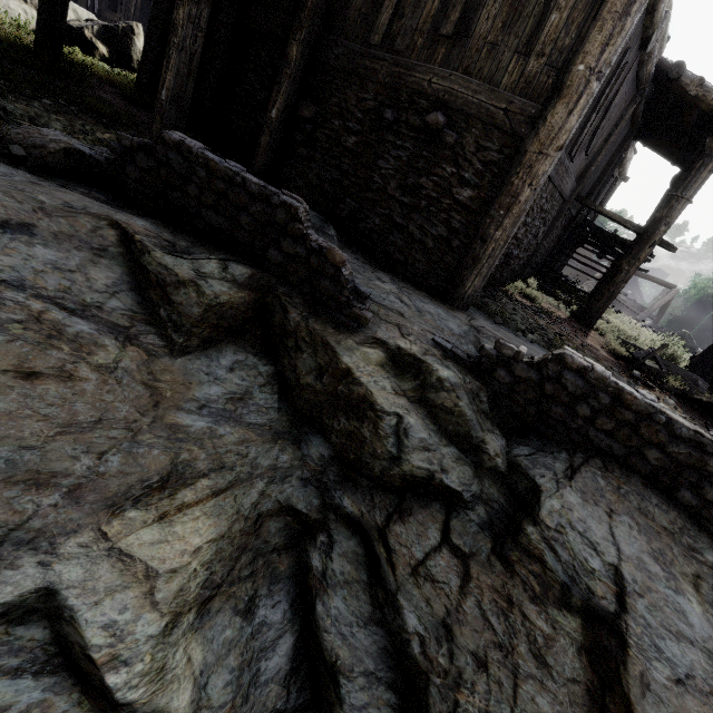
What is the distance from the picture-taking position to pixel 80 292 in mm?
2826

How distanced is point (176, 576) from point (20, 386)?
1.61 m

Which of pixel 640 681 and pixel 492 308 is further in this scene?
pixel 492 308

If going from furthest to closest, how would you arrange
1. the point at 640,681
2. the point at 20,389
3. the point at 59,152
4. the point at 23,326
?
the point at 59,152 > the point at 640,681 > the point at 23,326 > the point at 20,389

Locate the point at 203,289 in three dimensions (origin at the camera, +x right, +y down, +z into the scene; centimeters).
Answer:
(-133, -59, 310)

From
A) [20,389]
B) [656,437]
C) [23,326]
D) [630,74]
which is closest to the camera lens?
[20,389]

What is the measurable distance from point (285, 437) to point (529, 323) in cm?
559

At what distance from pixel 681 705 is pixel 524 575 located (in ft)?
3.94

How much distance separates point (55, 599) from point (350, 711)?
8.12 feet

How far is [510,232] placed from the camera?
5.37 meters

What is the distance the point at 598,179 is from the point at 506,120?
24.8ft

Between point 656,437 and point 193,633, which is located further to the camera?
point 656,437

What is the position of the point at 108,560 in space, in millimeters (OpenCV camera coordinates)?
(-1540, 1270, 2215)

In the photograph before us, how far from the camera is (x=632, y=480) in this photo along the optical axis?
3541 millimetres

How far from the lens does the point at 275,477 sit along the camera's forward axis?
11.1 feet

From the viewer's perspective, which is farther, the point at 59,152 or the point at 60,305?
the point at 59,152

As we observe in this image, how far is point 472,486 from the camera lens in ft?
11.6

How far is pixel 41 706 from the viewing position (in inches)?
78.3

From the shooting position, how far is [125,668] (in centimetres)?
208

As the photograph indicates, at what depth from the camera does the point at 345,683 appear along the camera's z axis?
9.94 feet

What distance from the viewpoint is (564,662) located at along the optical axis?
2.86 m

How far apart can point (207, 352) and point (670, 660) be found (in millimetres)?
4551

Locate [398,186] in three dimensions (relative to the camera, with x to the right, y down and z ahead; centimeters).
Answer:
(72, -294, 617)
